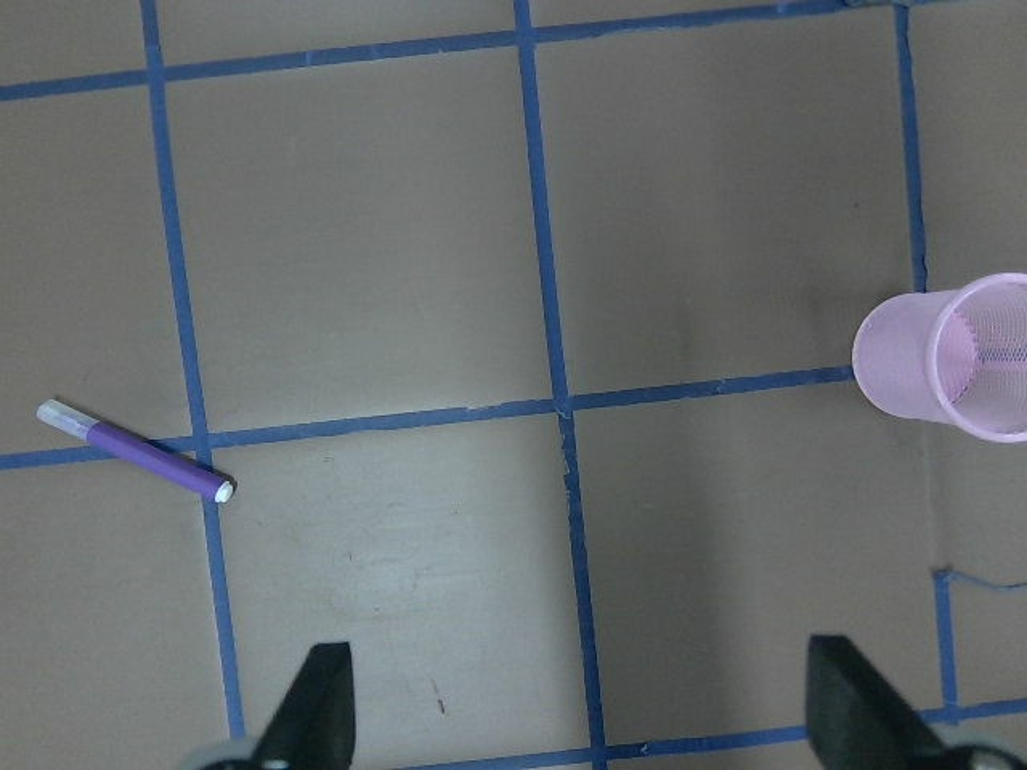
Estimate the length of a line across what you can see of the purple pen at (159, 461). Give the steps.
Actual span: about 13.8 cm
Edge pixels: (40, 405), (230, 495)
Span in pixels = sqrt((230 - 40)^2 + (495 - 405)^2) = 210 px
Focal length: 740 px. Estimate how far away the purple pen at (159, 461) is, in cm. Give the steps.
Depth = focal length * actual span / span in pixels = 740 * 13.8 / 210 = 48.6 cm
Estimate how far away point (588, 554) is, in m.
0.494
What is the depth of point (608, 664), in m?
0.497
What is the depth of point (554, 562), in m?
0.493
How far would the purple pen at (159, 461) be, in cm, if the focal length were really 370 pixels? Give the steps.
Depth = focal length * actual span / span in pixels = 370 * 13.8 / 210 = 24.3 cm
